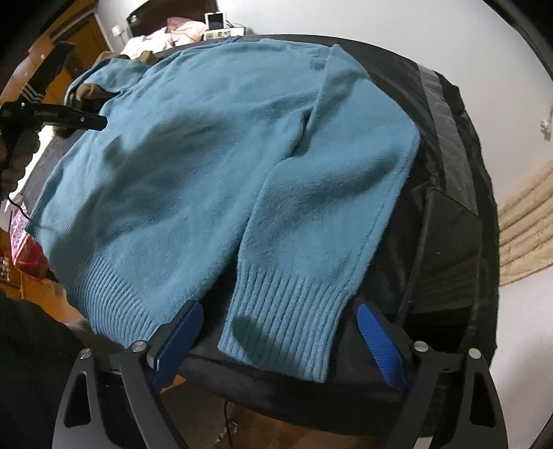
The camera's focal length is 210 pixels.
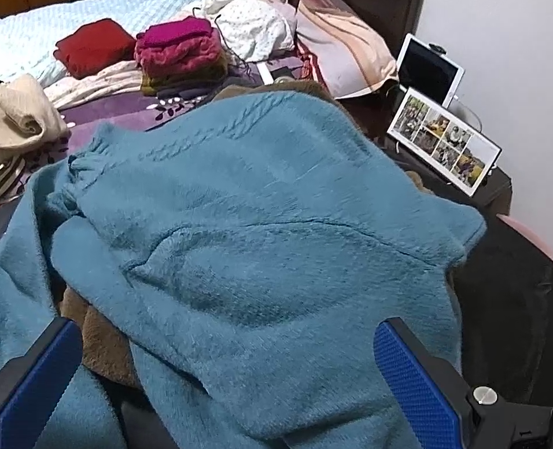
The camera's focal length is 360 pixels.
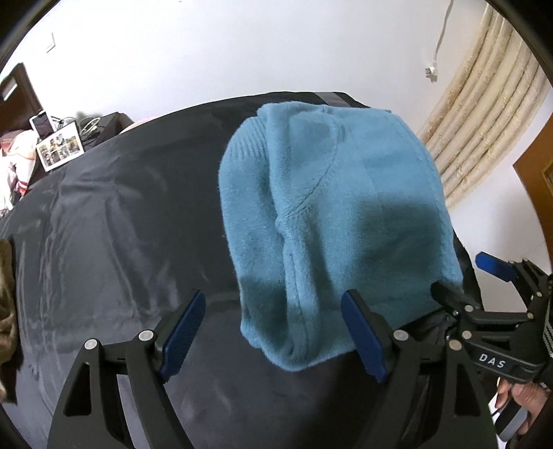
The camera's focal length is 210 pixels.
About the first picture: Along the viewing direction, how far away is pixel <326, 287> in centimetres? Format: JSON {"result_cm": 11.3}
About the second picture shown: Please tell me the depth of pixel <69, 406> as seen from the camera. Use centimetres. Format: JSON {"result_cm": 19.6}
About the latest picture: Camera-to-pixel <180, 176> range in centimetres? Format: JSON {"result_cm": 22.9}
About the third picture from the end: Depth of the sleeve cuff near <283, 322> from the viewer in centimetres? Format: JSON {"result_cm": 11.1}
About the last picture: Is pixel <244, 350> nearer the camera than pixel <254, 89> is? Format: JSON {"result": true}
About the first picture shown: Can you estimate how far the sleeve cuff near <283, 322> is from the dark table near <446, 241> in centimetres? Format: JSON {"result_cm": 13.3}
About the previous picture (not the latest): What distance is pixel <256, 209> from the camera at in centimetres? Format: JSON {"result_cm": 19.9}
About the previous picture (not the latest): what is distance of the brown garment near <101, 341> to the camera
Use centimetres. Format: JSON {"result_cm": 19.9}
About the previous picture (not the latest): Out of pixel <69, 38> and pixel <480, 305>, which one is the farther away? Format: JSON {"result": "pixel <69, 38>"}
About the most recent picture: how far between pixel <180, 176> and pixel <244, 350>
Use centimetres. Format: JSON {"result_cm": 20.0}
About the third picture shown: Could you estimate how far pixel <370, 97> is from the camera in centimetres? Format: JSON {"result_cm": 59.1}
